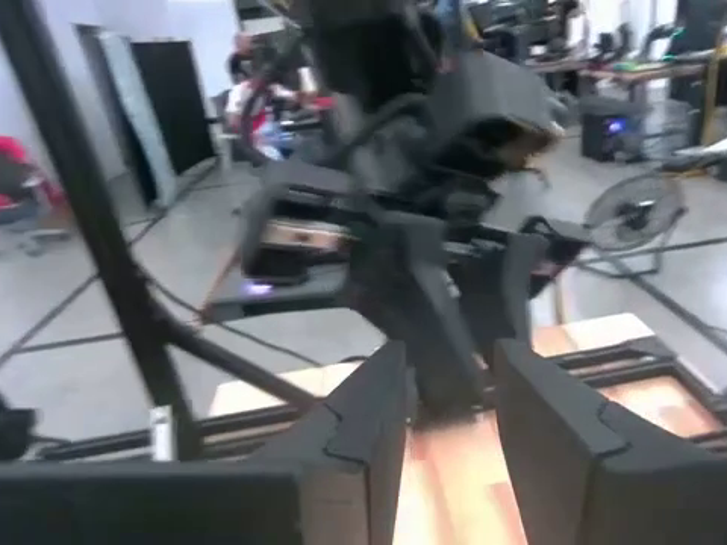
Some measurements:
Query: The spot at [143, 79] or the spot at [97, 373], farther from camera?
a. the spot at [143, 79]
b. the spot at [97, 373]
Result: a. the spot at [143, 79]
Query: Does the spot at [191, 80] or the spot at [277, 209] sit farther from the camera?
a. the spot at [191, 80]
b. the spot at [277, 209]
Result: a. the spot at [191, 80]
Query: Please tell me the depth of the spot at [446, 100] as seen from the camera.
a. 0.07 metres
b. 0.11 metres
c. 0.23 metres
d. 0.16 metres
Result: c. 0.23 metres
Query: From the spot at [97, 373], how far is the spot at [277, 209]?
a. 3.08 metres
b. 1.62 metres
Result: a. 3.08 metres
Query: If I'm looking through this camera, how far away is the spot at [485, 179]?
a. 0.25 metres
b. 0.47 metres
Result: a. 0.25 metres
